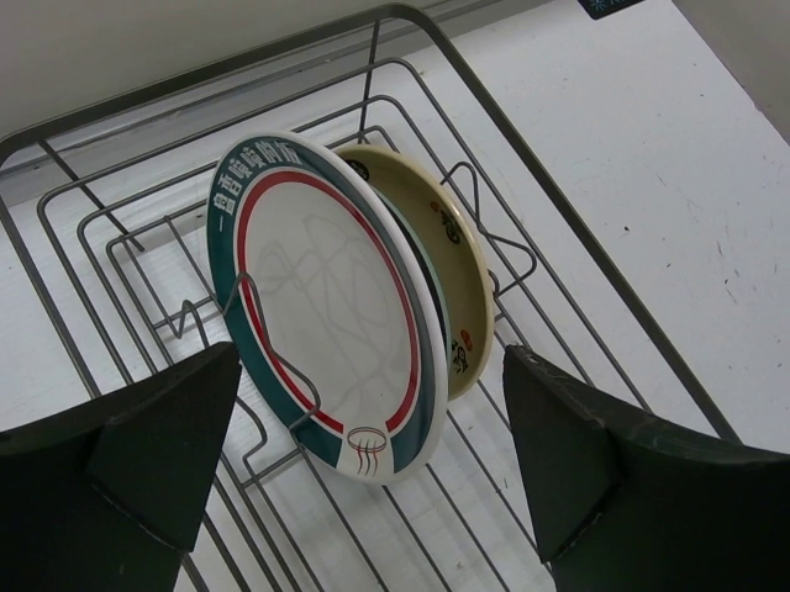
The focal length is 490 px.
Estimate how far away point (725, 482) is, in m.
0.050
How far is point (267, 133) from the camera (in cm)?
20.4
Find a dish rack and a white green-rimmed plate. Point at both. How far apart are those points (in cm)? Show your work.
Dish rack: pixel (448, 529), depth ~ 31.8 cm
White green-rimmed plate: pixel (294, 221), depth ~ 23.6 cm
Difference in the image plane ~ 20.8 cm
Depth difference = 31.8 - 23.6 = 8.2 cm
Straight-line distance = sqrt(difference in the image plane**2 + depth difference**2) = sqrt(20.8**2 + 8.2**2) = 22.4 cm
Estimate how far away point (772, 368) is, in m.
0.409
